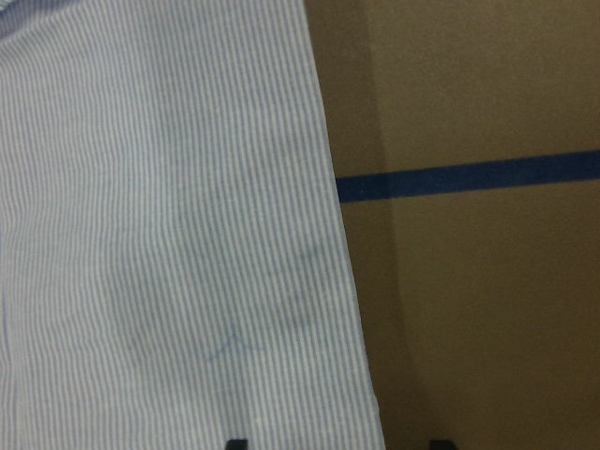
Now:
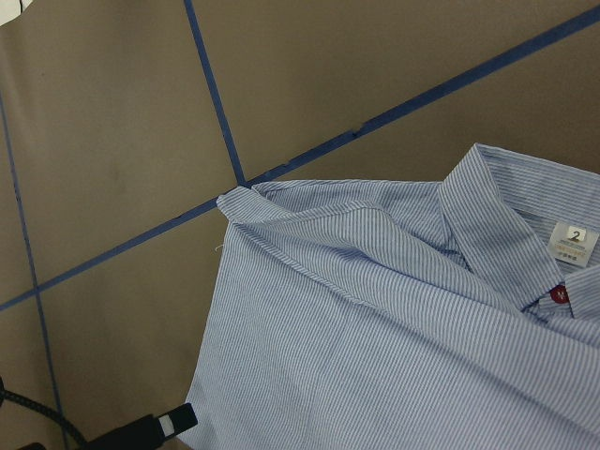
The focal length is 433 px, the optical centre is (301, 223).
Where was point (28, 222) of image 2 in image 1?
out of view
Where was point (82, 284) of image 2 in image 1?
out of view
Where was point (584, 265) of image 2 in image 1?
out of view
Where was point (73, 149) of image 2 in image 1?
out of view
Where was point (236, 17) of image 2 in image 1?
out of view
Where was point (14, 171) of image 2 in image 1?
out of view
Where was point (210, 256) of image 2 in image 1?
out of view
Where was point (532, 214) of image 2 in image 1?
out of view
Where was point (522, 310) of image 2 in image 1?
out of view
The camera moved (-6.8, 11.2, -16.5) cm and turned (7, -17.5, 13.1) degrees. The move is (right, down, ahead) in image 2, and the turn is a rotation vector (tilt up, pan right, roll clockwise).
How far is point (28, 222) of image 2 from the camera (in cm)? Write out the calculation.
Match in image 1: out of view, so can't triangulate
Depth ≈ 63.0 cm
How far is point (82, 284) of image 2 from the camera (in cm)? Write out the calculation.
Match in image 1: out of view, so can't triangulate
Depth ≈ 56.3 cm
